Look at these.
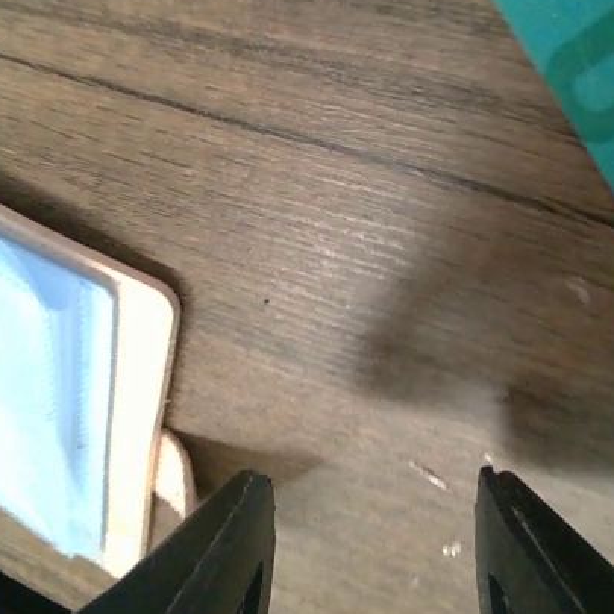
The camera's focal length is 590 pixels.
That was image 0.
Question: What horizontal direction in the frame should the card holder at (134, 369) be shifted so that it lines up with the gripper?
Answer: right

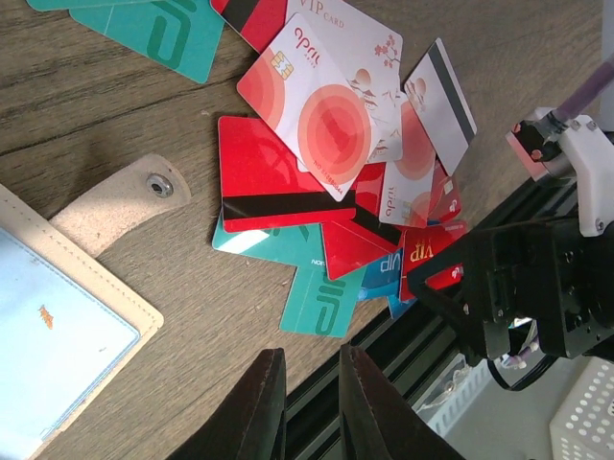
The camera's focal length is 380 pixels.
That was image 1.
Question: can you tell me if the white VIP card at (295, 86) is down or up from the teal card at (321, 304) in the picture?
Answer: up

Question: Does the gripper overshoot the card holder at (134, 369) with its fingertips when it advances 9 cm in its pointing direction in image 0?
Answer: yes

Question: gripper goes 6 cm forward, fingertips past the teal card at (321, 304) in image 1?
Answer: no

